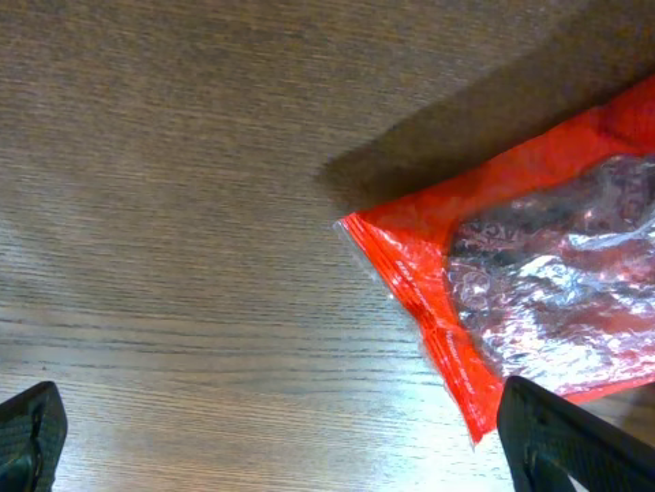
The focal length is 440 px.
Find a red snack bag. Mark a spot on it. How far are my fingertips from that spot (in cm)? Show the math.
Where the fingertips would meet: at (280, 403), depth ≈ 9.5 cm
Red snack bag: at (546, 258), depth ≈ 13.9 cm
Ahead = object depth - fingertip depth = 13.9 - 9.5 = 4.4 cm
Right of the fingertips ≈ 8.3 cm
Down from the fingertips ≈ -3.0 cm
Straight-line distance = sqrt(ahead^2 + right^2 + down^2) = sqrt(4.4^2 + 8.3^2 + (-3.0)^2) = 9.9 cm
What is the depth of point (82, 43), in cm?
14.0
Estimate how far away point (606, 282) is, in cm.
13.8
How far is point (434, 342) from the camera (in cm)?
16.3
